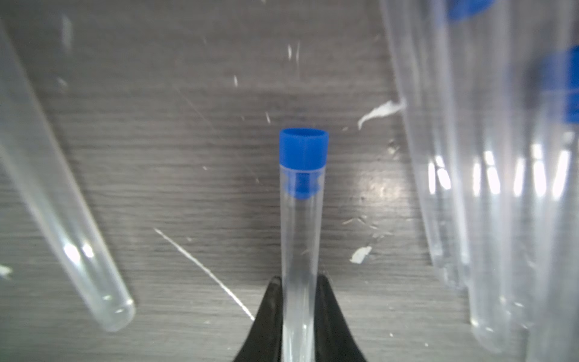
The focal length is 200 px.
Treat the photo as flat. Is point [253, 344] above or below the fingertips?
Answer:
Below
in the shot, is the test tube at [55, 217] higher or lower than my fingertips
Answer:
Higher
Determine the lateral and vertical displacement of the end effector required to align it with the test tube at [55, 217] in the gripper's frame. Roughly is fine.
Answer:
Left by 4 in; up by 1 in
